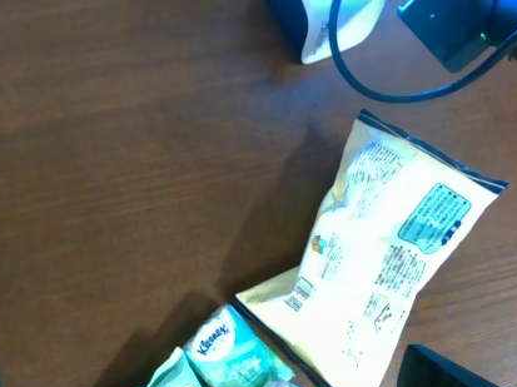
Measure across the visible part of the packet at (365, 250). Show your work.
Actual size ≈ 20.4 cm
Endpoints: (296, 360), (430, 147)
Apparent size = √((430 − 296)² + (360 − 147)²) = 252 px
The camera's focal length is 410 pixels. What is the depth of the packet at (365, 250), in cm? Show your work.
Distance from the camera = focal length × actual size ÷ apparent size = 410 × 20.4 ÷ 252 = 33.2 cm
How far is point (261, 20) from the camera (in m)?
0.428
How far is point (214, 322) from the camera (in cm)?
30.6
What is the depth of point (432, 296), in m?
0.363
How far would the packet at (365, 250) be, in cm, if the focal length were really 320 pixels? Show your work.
Distance from the camera = focal length × actual size ÷ apparent size = 320 × 20.4 ÷ 252 = 25.9 cm
